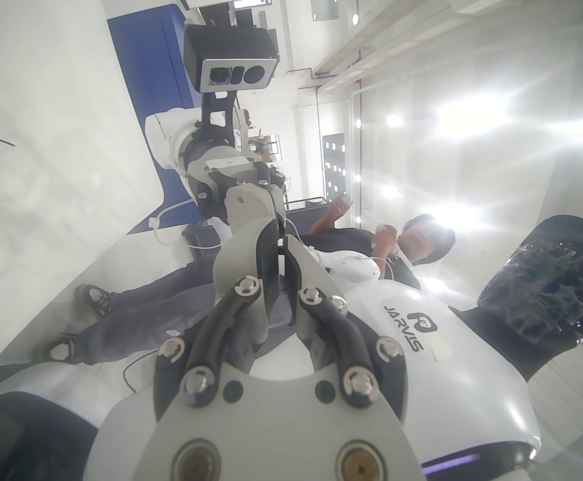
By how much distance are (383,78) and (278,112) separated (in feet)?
10.154

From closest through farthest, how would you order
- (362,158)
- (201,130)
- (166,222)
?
(201,130) → (166,222) → (362,158)

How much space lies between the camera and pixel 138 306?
96.1cm

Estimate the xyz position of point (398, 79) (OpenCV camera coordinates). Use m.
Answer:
(2.887, -4.000, 5.194)

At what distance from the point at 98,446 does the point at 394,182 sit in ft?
21.540

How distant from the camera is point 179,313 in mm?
922

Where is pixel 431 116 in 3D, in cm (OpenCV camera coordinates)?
(317.9, -266.1, 448.5)

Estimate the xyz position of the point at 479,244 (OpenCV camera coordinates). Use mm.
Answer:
(3593, 73, 3814)

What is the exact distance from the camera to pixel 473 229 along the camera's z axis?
3919 millimetres

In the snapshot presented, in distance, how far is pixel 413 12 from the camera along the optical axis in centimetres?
408.2

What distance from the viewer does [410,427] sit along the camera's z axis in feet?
0.685

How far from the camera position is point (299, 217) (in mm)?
2288

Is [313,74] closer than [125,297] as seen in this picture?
No

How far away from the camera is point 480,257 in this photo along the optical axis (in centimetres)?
377.6

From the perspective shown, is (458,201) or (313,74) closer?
(458,201)

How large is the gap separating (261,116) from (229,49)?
7.566 metres

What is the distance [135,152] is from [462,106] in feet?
17.990

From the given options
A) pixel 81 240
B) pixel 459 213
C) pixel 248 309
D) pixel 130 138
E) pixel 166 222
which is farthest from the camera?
pixel 459 213

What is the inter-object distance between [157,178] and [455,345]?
759 mm

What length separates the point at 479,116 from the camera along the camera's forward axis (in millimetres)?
3589

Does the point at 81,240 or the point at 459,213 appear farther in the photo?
the point at 459,213

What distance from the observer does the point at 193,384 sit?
2.24 inches

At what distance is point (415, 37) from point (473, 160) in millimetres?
2725
